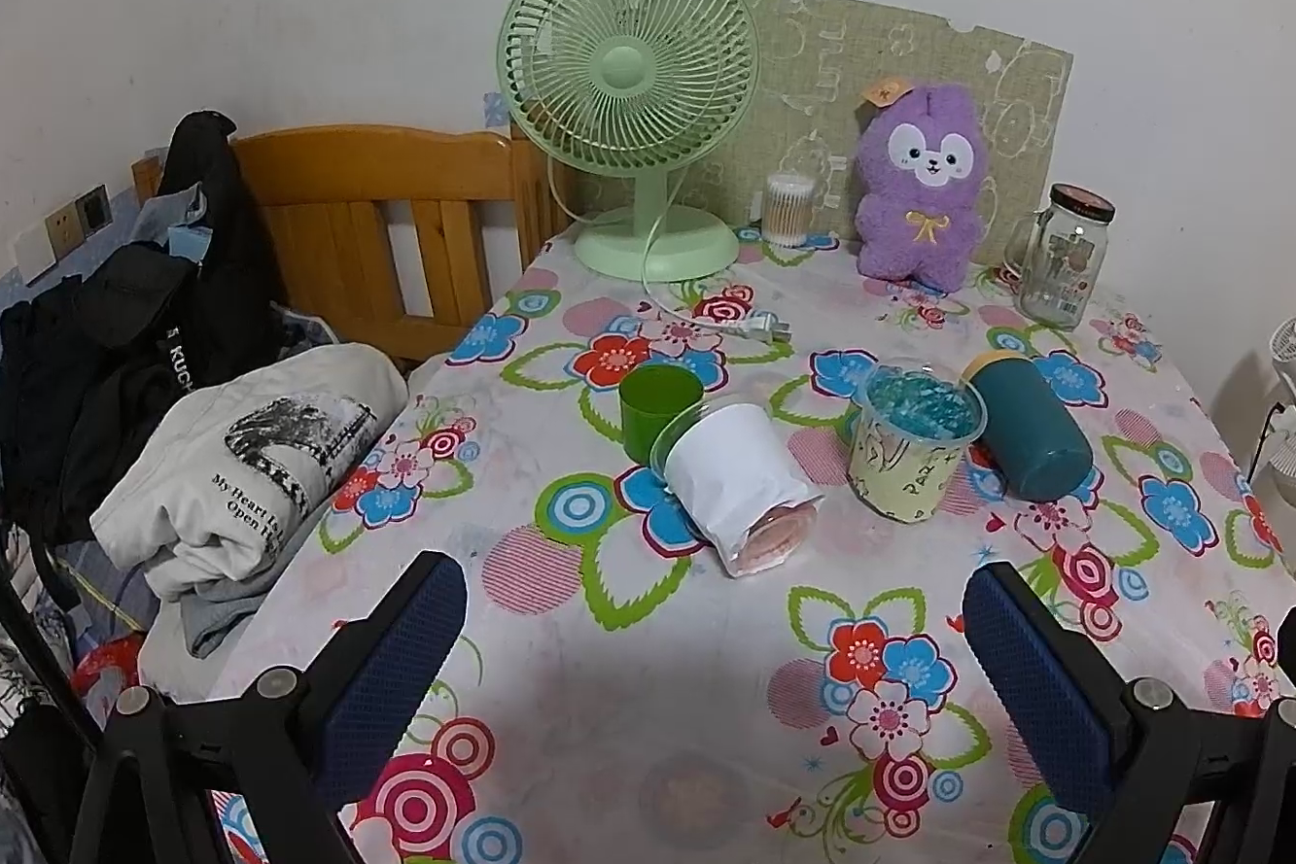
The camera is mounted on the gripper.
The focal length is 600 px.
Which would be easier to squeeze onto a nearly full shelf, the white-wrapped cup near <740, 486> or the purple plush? The white-wrapped cup
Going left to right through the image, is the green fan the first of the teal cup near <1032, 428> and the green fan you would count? Yes
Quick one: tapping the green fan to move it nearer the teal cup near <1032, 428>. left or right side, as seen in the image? Left
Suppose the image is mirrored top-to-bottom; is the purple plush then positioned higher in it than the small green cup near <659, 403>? No
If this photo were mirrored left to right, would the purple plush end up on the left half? Yes
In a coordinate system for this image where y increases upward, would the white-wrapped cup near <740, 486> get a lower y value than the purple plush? Yes
